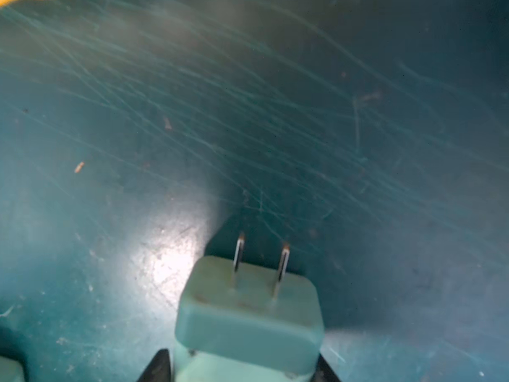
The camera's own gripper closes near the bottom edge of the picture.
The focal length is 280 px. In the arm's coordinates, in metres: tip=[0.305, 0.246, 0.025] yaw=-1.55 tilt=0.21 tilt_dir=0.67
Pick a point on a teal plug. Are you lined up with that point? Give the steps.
Teal plug: at (249, 327)
Where the gripper would land: (244, 374)
Offset right in the image ≈ 0.002 m
Offset up in the image ≈ 0.025 m
Image right, in the arm's axes = (cos(yaw), sin(yaw)) = (cos(-1.55), sin(-1.55)) = (0.021, -1.000)
Image up, in the arm's axes = (-sin(yaw), cos(yaw)) = (1.000, 0.021)
Move = offset right * image right + offset up * image up = 0.002 * (0.021, -1.000) + 0.025 * (1.000, 0.021) = (0.025, -0.001) m
New position = tip + move = (0.305, 0.246) + (0.025, -0.001) = (0.330, 0.245) m
Distance to move = sqrt(0.025^2 + (-0.001)^2) = 0.025 m
Lined up (within 0.02 m)? 0.025 >= 0.02, so no
